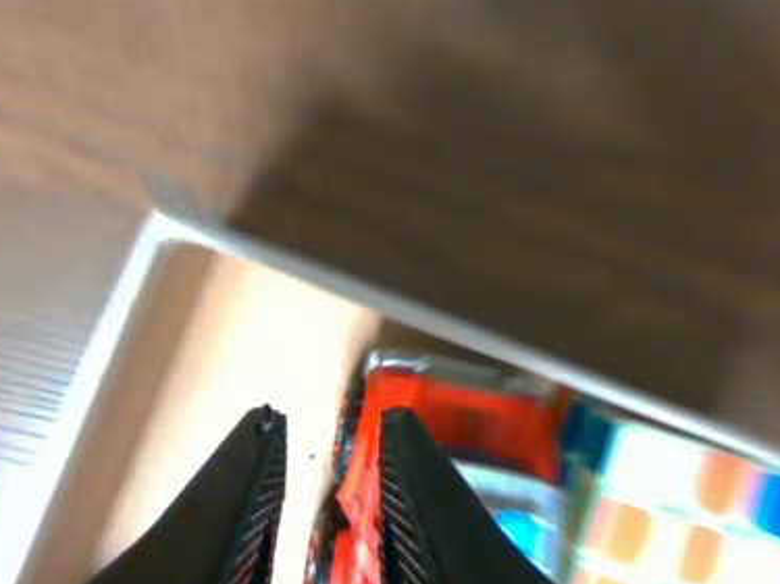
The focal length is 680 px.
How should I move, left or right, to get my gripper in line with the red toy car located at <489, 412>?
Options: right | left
right
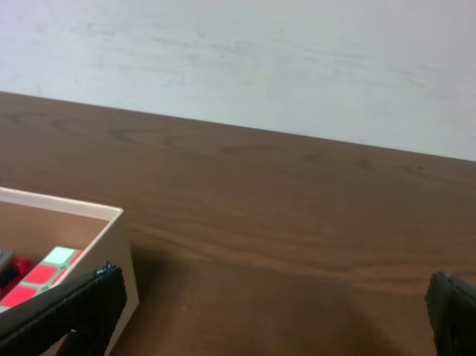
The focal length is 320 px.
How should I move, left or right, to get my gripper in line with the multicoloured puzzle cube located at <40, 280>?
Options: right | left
left
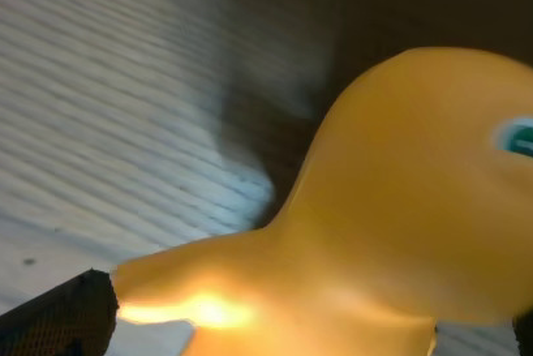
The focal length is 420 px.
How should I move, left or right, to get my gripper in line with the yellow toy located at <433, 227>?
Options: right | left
right
